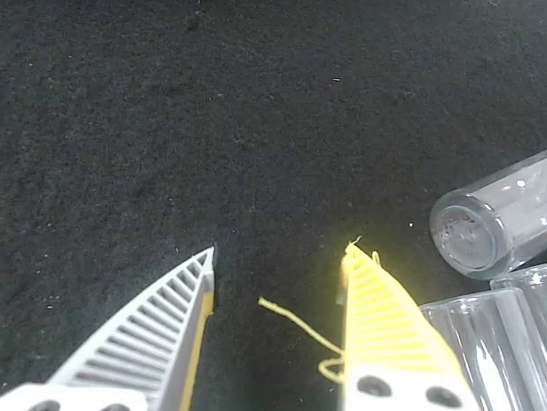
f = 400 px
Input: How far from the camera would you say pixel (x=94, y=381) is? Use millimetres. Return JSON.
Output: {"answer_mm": 82}
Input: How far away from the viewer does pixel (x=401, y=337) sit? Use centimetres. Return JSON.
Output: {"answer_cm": 9.8}
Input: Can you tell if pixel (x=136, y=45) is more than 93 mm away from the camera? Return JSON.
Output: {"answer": true}
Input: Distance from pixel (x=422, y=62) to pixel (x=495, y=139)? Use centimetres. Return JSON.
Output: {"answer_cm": 6.4}
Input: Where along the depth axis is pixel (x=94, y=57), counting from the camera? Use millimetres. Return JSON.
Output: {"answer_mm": 205}
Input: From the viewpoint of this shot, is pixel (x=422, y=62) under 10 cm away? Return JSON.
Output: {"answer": false}
